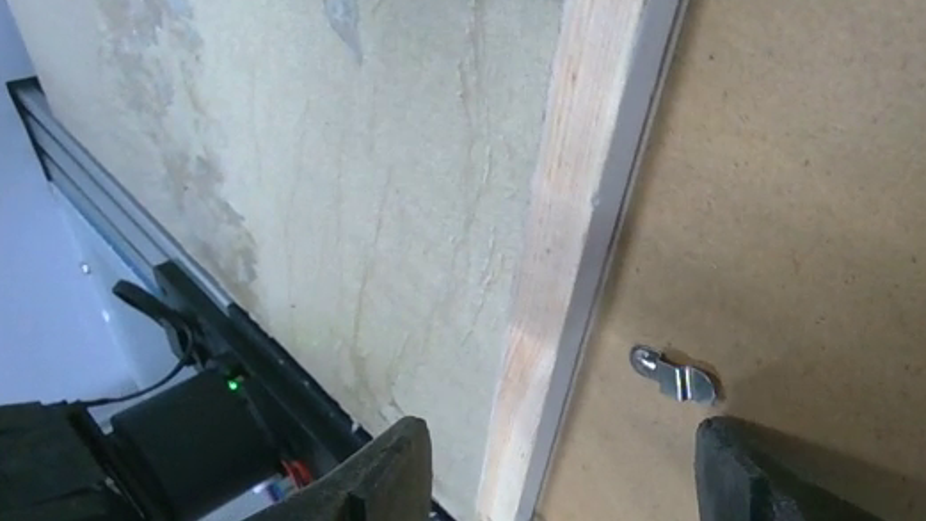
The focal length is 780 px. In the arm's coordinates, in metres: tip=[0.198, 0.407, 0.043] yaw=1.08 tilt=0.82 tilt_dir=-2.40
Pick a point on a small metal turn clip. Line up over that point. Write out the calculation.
Small metal turn clip: at (686, 383)
Spot straight below the gripper: (637, 382)
Offset right in the picture ≈ 0.014 m
Offset up in the picture ≈ 0.010 m
Picture right, in the arm's axes = (cos(yaw), sin(yaw)) = (cos(1.08), sin(1.08)) = (0.471, 0.882)
Picture up, in the arm's axes = (-sin(yaw), cos(yaw)) = (-0.882, 0.471)
Move = offset right · picture right + offset up · picture up = 0.014 · (0.471, 0.882) + 0.010 · (-0.882, 0.471) = (-0.002, 0.017) m
New position = tip + move = (0.198, 0.407) + (-0.002, 0.017) = (0.196, 0.424) m
Length of the move = √((-0.002)² + 0.017²) = 0.017 m
Lined up before the move (within 0.02 m)? 0.017 < 0.02, so yes
